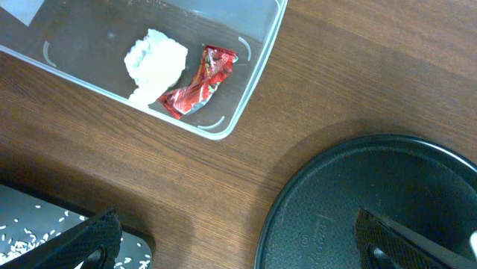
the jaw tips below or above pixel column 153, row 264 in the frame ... Above
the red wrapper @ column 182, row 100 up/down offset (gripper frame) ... Down 2 centimetres
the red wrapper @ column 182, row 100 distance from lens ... 30 centimetres
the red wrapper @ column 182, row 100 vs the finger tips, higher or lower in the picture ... Higher
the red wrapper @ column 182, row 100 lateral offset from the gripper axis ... Left 7 centimetres
